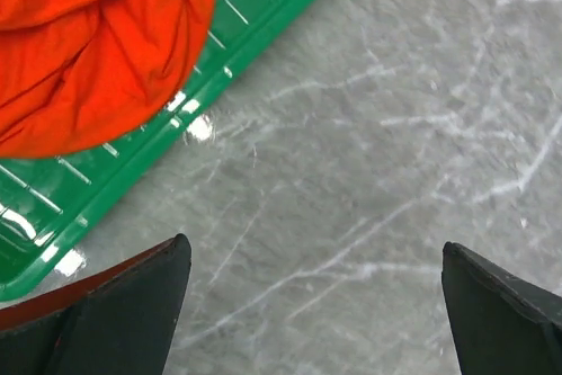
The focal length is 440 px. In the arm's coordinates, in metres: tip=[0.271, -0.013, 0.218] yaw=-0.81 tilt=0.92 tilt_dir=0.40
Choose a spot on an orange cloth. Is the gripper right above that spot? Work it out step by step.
Orange cloth: at (91, 14)
Going straight down, the gripper lands at: (211, 209)
Offset right in the image ≈ -0.079 m
Offset up in the image ≈ 0.129 m
Image right, in the arm's axes = (cos(yaw), sin(yaw)) = (cos(-0.81), sin(-0.81)) = (0.689, -0.724)
Image up, in the arm's axes = (-sin(yaw), cos(yaw)) = (0.724, 0.689)
Move = offset right × image right + offset up × image up = -0.079 × (0.689, -0.724) + 0.129 × (0.724, 0.689) = (0.039, 0.146) m
New position = tip + move = (0.271, -0.013) + (0.039, 0.146) = (0.310, 0.133) m
Length of the move = √(0.039² + 0.146²) = 0.151 m
Lined up (within 0.02 m)? 0.151 ≥ 0.02, so no
